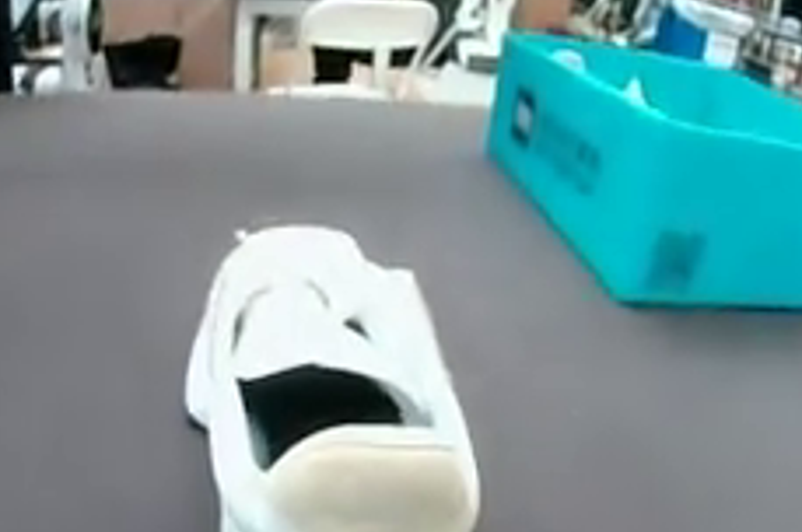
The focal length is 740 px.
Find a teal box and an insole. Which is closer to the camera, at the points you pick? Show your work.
Teal box: at (702, 187), depth ≈ 46.0 cm
Insole: at (295, 404), depth ≈ 23.4 cm
Depths: 23.4 < 46.0
Closer to the camera: insole
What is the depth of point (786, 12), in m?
4.820
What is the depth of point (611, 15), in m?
4.683
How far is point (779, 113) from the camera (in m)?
0.653
